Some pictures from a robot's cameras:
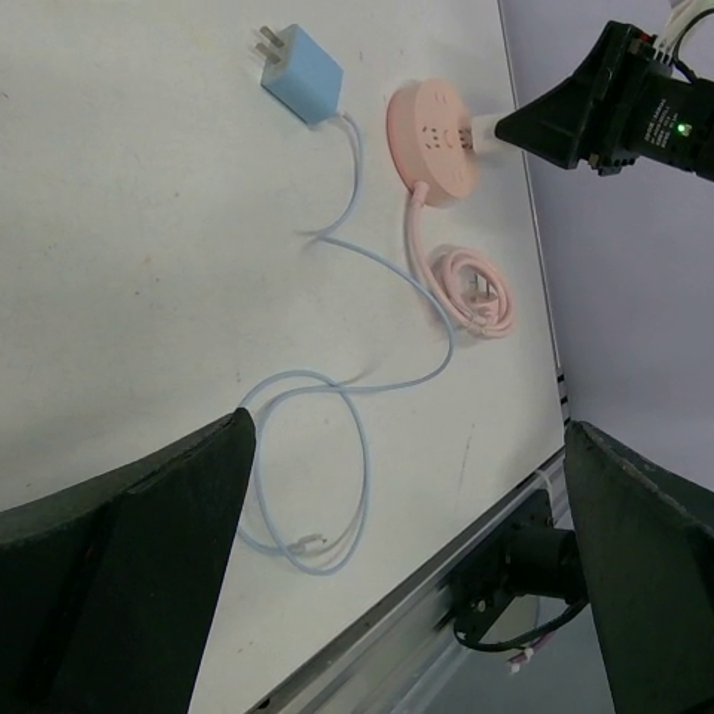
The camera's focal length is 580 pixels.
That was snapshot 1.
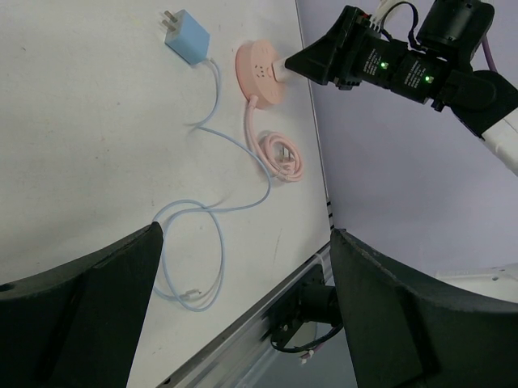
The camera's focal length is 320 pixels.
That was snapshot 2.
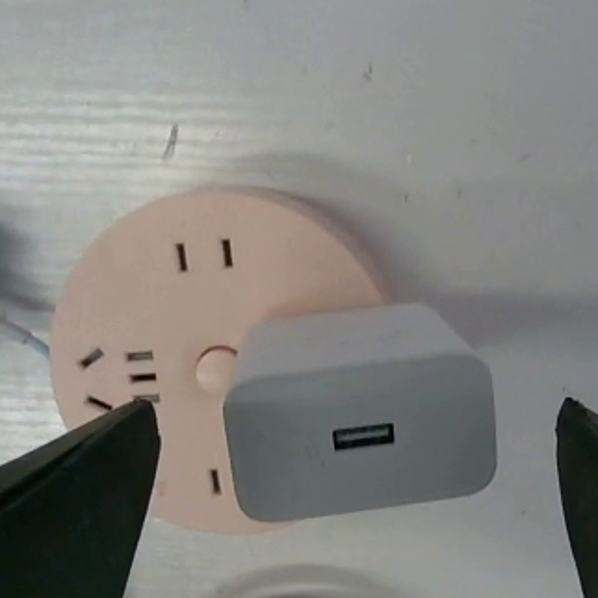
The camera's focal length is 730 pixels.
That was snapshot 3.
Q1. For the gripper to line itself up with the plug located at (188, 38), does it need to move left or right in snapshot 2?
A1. Left.

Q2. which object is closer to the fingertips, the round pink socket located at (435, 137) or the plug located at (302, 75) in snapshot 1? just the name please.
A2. The plug.

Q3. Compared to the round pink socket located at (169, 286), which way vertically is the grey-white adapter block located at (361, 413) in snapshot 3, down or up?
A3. Down.

